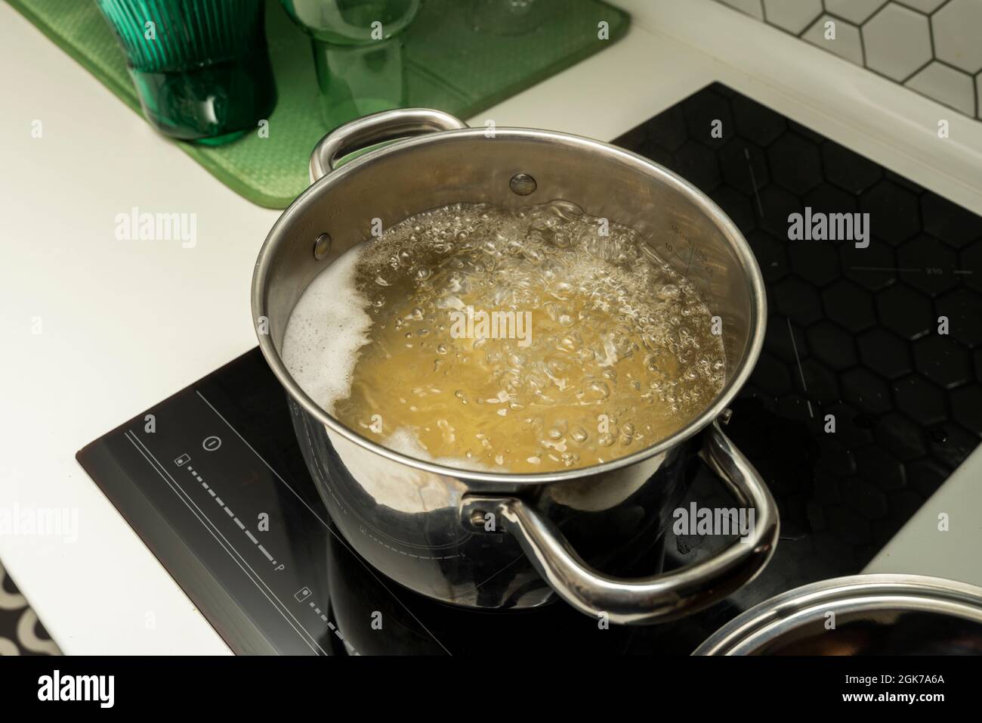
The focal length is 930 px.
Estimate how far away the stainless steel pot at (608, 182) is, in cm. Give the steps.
Edges: (251, 320), (767, 320)
Actual size ≈ 26.5 cm
Size in pixels = 767 - 251 = 516 px
Depth = focal length × actual size / size in pixels = 930 × 26.5 / 516 = 47.8 cm
